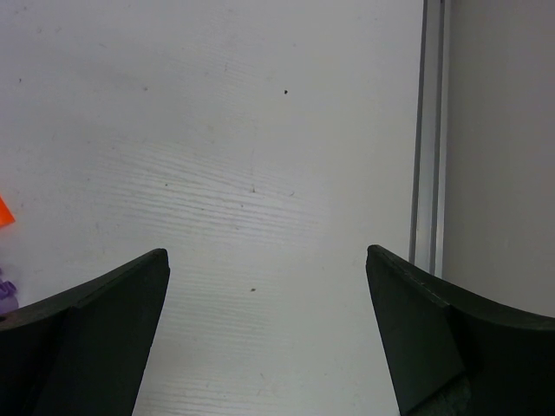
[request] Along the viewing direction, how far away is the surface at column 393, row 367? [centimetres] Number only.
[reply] 11.6
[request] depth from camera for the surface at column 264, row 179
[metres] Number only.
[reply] 0.312
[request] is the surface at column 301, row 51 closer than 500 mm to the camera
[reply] Yes
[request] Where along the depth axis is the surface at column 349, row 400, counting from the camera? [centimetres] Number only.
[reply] 31.2
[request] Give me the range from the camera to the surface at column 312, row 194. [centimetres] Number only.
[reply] 32.8
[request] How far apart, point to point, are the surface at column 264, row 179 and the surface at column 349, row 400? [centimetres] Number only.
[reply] 21.7
